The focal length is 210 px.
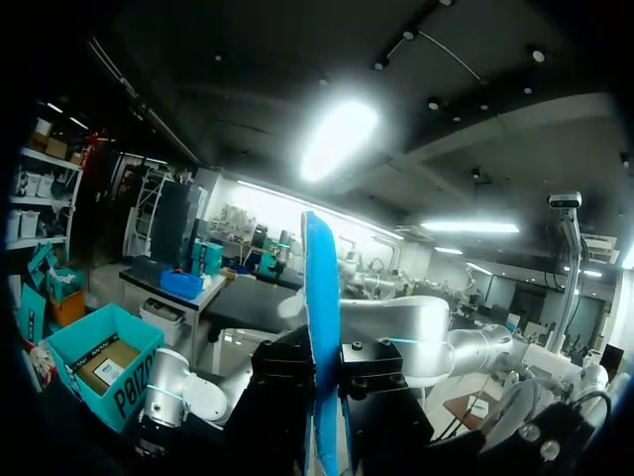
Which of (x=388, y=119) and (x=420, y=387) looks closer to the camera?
(x=420, y=387)

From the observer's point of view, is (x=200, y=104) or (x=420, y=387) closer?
(x=420, y=387)

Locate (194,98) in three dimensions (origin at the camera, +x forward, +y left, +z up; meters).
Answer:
(1.738, 1.624, 1.816)

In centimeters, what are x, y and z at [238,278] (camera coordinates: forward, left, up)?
(198.0, 88.1, -34.1)

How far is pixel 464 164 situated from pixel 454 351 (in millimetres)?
2317

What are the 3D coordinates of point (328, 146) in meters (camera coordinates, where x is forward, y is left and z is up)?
(1.871, -0.033, 0.951)

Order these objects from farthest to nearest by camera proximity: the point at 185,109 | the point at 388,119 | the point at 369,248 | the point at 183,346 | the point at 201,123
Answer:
the point at 369,248 → the point at 201,123 → the point at 185,109 → the point at 388,119 → the point at 183,346

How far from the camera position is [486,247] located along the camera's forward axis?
359.2cm

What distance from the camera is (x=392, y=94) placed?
1.33 m

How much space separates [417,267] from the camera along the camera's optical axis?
14.346ft

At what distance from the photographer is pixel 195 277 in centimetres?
124.3

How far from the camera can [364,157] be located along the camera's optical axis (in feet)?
8.06

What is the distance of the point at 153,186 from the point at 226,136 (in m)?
1.64

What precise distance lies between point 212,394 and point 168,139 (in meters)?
4.04

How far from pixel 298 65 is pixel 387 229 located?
3.62 metres

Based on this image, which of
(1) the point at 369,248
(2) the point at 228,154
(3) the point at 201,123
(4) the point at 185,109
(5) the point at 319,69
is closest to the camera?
(5) the point at 319,69

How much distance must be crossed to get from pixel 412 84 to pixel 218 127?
2.64 metres

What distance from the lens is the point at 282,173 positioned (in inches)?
145.36

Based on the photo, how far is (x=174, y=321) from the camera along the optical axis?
953 millimetres

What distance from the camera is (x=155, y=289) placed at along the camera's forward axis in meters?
0.94

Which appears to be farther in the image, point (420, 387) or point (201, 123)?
point (201, 123)

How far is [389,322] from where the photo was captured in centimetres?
35.3

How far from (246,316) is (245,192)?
327.2 cm
